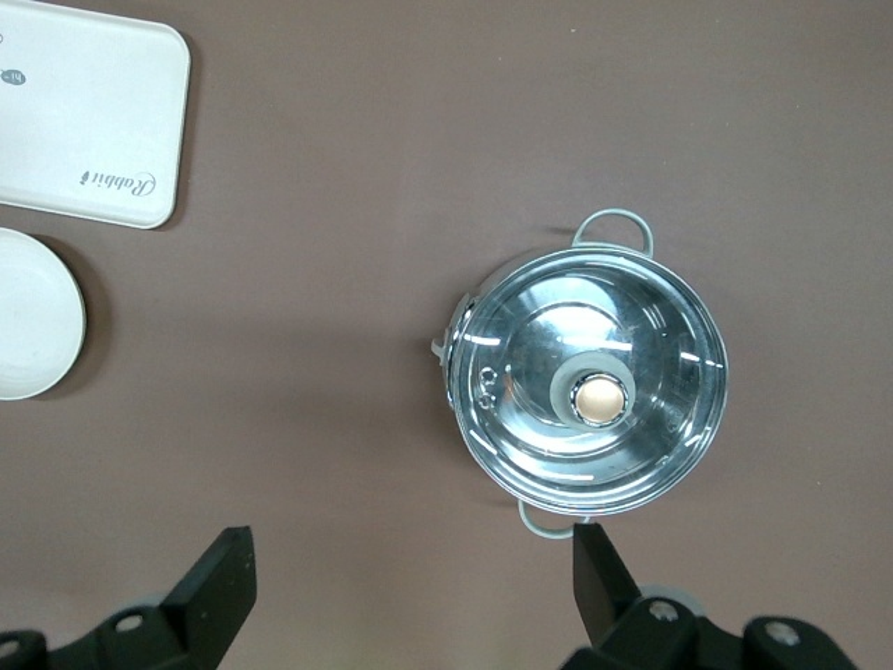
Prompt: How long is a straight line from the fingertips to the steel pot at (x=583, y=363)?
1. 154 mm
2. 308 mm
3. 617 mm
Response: 2. 308 mm

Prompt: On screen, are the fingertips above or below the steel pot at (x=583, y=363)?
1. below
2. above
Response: 1. below

